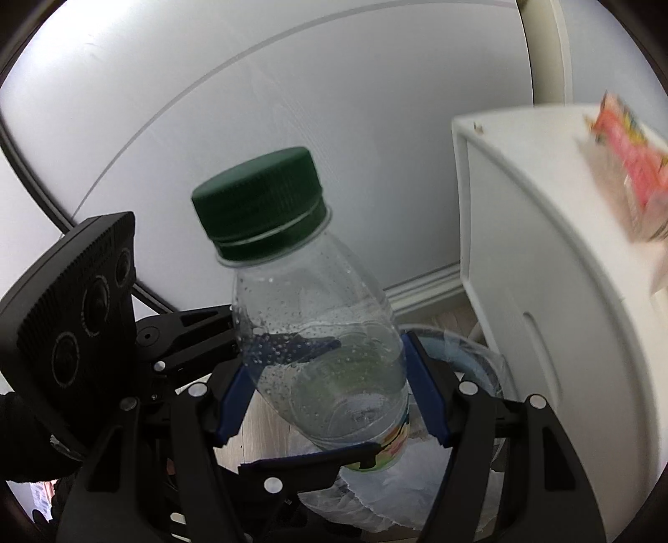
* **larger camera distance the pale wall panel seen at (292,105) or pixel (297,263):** pale wall panel seen at (292,105)
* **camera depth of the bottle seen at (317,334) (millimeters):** 82
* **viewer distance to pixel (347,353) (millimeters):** 87
